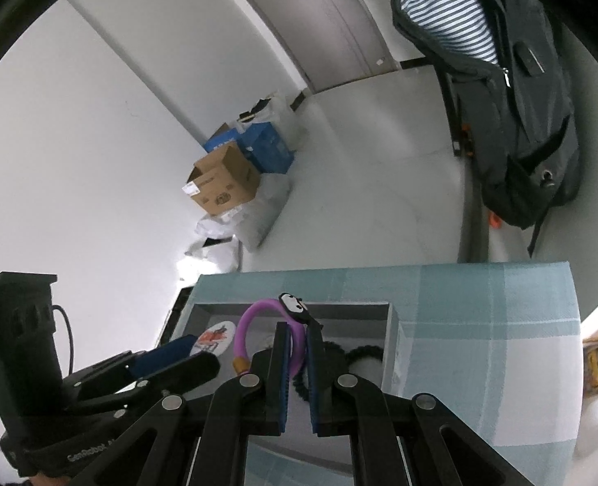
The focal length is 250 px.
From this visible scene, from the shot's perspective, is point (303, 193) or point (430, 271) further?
point (303, 193)

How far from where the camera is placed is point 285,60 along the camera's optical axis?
1866 millimetres

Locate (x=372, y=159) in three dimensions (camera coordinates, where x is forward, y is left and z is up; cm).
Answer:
(104.4, -32.4, 37.3)

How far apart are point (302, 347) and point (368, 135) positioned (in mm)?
1287

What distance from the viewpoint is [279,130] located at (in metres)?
1.304

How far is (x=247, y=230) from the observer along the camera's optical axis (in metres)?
1.021

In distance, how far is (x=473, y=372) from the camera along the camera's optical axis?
12.3 cm

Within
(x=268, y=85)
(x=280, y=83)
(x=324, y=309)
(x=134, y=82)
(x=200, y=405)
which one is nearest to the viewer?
(x=200, y=405)

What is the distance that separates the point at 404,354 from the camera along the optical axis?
0.525ft

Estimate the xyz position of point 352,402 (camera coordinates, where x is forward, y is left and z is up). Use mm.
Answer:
(66, -17, -49)

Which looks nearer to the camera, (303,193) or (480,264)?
(480,264)

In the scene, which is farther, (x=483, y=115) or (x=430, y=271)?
(x=483, y=115)

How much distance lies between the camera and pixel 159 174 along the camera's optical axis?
98.1 cm

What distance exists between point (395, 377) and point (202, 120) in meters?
1.448

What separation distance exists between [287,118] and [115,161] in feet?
3.149

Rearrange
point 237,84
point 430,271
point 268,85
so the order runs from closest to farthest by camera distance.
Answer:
1. point 430,271
2. point 237,84
3. point 268,85

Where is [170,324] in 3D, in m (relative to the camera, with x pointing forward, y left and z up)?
(0.948, 0.558, -0.339)

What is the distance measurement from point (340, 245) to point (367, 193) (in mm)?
250

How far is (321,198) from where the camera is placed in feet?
3.414

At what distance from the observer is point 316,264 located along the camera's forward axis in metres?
0.835

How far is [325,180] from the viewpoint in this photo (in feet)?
3.646

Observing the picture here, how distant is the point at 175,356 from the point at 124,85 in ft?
4.092

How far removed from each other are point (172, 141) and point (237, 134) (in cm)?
32.1
